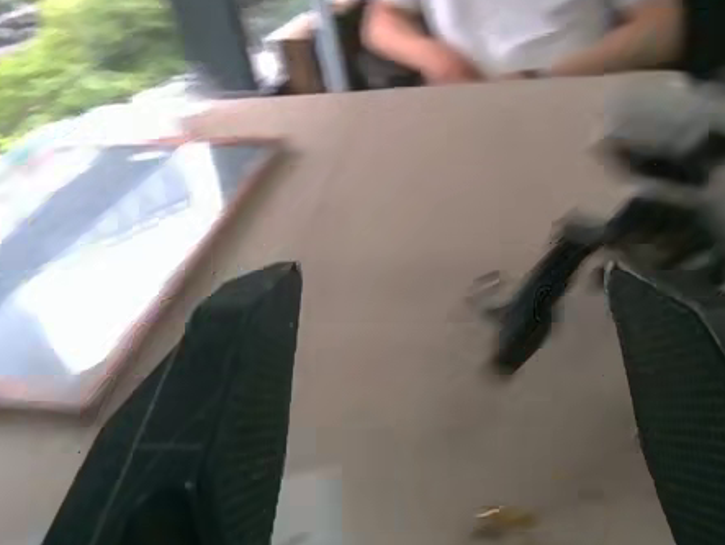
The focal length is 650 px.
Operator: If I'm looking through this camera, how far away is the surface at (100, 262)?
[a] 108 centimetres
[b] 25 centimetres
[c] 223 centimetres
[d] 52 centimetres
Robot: d
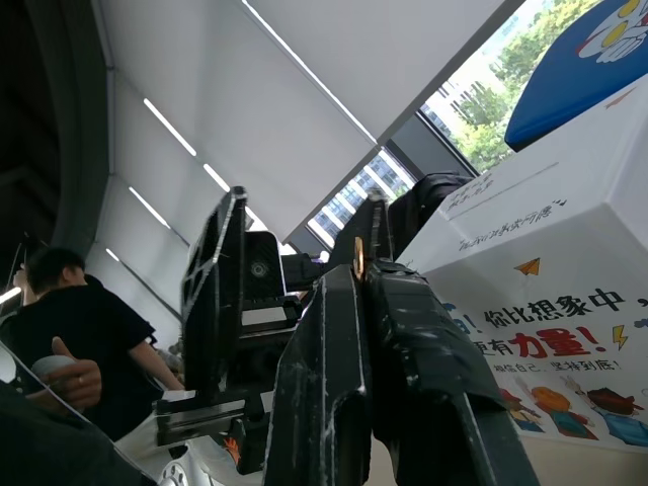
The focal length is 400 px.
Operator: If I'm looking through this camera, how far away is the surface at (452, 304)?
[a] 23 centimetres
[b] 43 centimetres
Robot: a
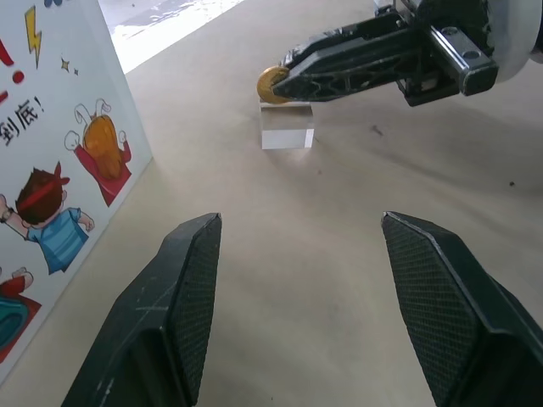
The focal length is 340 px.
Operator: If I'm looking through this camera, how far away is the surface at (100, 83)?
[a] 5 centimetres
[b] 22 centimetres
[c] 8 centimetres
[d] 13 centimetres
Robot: d
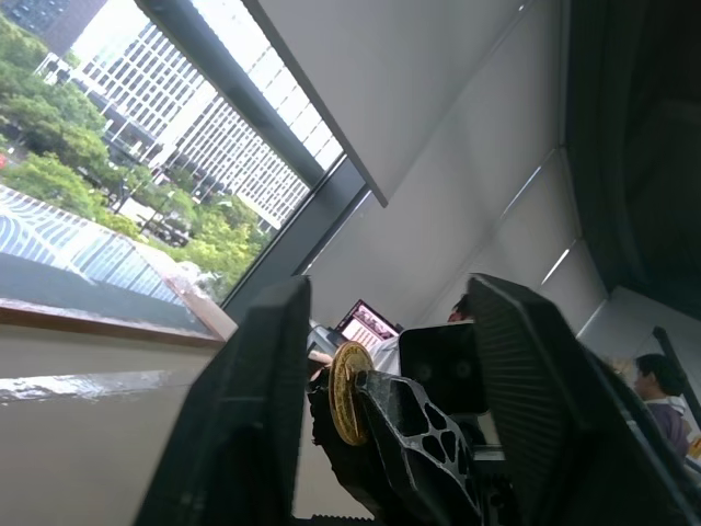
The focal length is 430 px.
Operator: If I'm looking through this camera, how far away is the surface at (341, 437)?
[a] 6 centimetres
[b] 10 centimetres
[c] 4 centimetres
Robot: b
